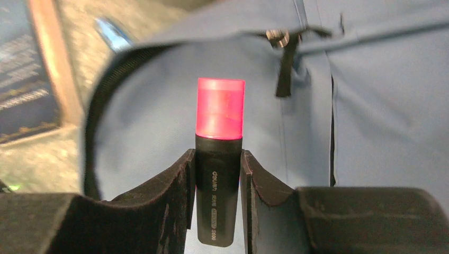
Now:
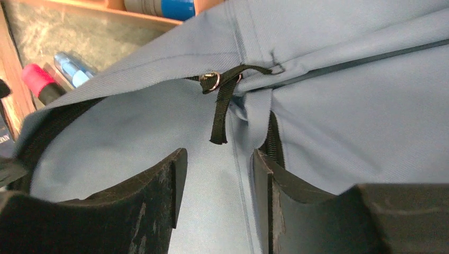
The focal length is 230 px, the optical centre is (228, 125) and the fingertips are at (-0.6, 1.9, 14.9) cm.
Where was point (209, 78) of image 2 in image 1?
[278, 35]
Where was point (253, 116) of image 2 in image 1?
[310, 73]
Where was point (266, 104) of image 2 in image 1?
[324, 63]
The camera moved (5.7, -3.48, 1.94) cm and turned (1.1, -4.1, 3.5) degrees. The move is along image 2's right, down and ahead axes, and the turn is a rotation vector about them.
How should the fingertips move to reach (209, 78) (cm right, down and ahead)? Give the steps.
In image 1: (278, 35)
Lens distortion: small
Without the rotation = (278, 35) rotated by (-1.1, 4.1, -3.5) degrees = (290, 35)
Parallax in x = 290 - 209 = 81 px
Pixels from centre = 290 - 228 = 62 px
Depth = (focal length · move right - pixels from centre · move ahead) / parallax = (230 · 5.7 - 62 · 1.94) / 81 = (1311 - 120.28) / 81 = 1190.72 / 81 = 14.7 cm
Right of the camera = (x - centre x) · depth / focal length = (209 - 228) · 14.7 / 230 = -1.2 cm
Down from the camera = (y - centre y) · depth / focal length = (78 - 125) · 14.7 / 230 = -3.0 cm
From the fingertips = (right, down, depth) - fingertips = (-1.2, -3.0, 14.7) - (-0.6, 1.9, 14.9) = (-0.6, -4.9, -0.2) cm
Between the fingers? no
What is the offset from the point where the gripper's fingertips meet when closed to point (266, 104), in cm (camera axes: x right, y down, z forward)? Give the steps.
In image 1: (324, 63)
Lens distortion: small
Without the rotation = (324, 63) rotated by (-1.1, 4.1, -3.5) degrees = (339, 59)
Parallax in x = 339 - 266 = 73 px
Pixels from centre = 339 - 228 = 111 px
Depth = (focal length · move right - pixels from centre · move ahead) / parallax = (230 · 5.7 - 111 · 1.94) / 73 = (1311 - 215.34) / 73 = 1095.66 / 73 = 15.0 cm
Right of the camera = (x - centre x) · depth / focal length = (266 - 228) · 15.0 / 230 = 2.5 cm
Down from the camera = (y - centre y) · depth / focal length = (104 - 125) · 15.0 / 230 = -1.4 cm
From the fingertips = (right, down, depth) - fingertips = (2.5, -1.4, 15.0) - (-0.6, 1.9, 14.9) = (3.1, -3.3, 0.1) cm
Between the fingers? no
